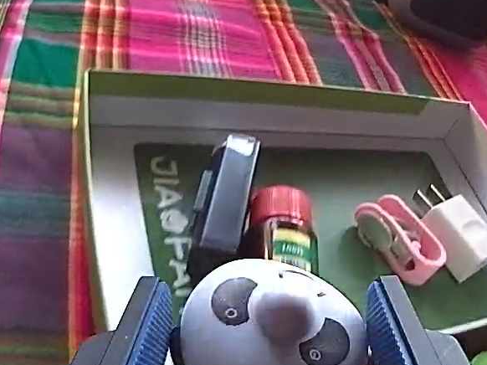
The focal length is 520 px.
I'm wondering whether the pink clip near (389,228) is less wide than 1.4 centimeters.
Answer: No
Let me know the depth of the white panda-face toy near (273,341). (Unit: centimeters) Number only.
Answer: 10.5
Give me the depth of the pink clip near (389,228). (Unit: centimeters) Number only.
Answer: 24.7
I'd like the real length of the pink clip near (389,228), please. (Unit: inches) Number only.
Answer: 1.9
